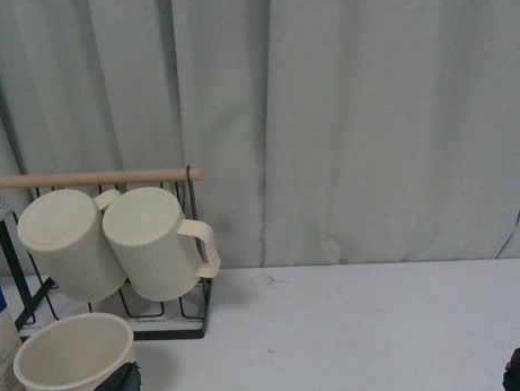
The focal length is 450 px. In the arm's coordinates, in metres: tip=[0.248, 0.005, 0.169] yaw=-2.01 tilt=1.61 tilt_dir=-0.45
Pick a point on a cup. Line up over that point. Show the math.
Cup: pixel (72, 353)
Going straight down, the gripper lands: below the picture
Gap right in the picture ≈ -0.197 m
Gap up in the picture ≈ 0.254 m
Picture right, in the arm's axes = (cos(yaw), sin(yaw)) = (cos(-2.01), sin(-2.01)) = (-0.425, -0.905)
Picture up, in the arm's axes = (-sin(yaw), cos(yaw)) = (0.905, -0.425)
Move = gap right × picture right + gap up × picture up = -0.197 × (-0.425, -0.905) + 0.254 × (0.905, -0.425) = (0.314, 0.070) m
New position = tip + move = (0.248, 0.005) + (0.314, 0.070) = (0.562, 0.075) m
Distance to move = √(0.314² + 0.070²) = 0.322 m
Lined up before the move (within 0.02 m)? 0.322 ≥ 0.02, so no
